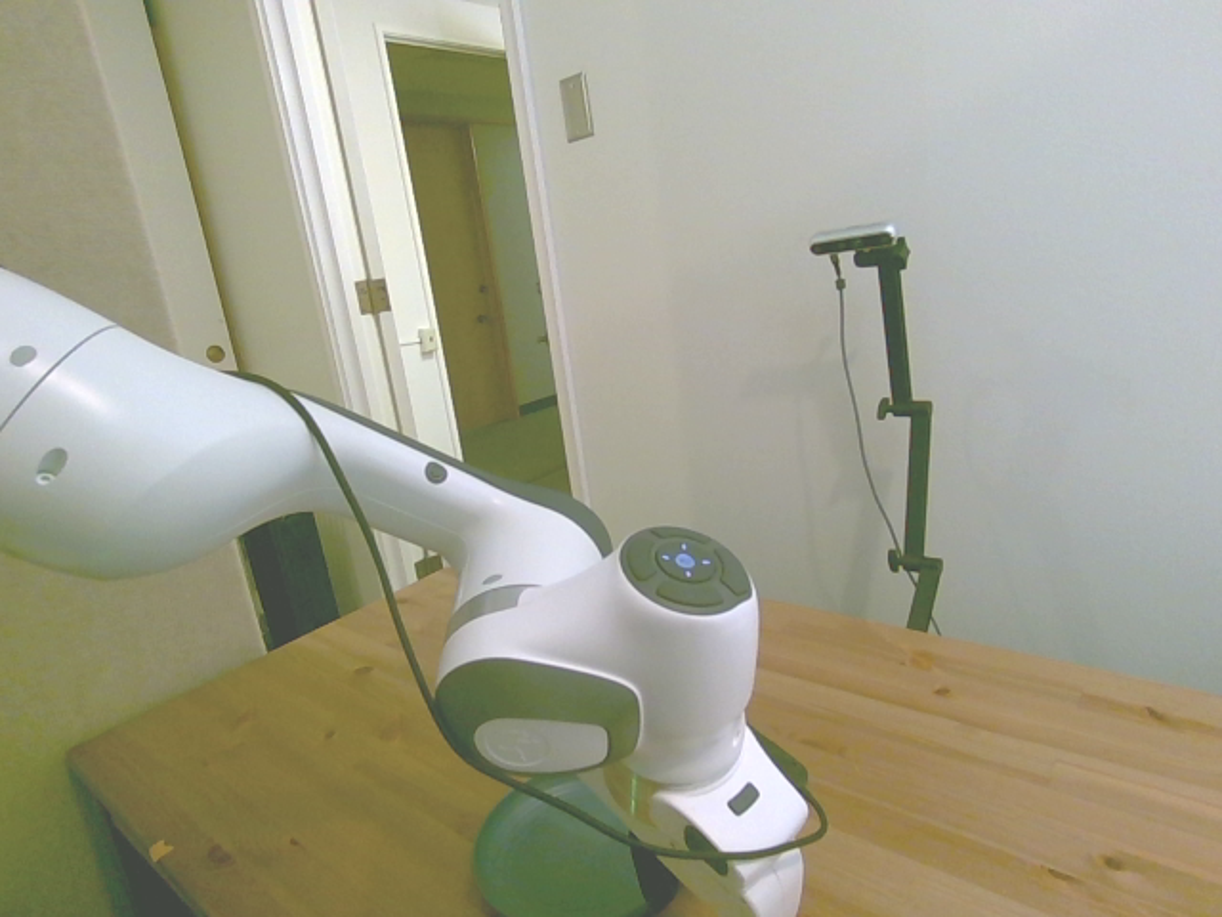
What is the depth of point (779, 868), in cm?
43.3
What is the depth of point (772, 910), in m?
0.426
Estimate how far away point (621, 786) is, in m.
0.447
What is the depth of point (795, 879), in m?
0.438
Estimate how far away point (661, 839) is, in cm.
49.3
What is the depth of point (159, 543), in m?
0.325
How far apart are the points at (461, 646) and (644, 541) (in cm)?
11.0
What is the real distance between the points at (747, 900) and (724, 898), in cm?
4.0
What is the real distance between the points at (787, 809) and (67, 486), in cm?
39.5
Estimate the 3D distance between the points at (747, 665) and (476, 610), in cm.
14.7
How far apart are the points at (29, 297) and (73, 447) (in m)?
0.074
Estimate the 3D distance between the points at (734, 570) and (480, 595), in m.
0.140
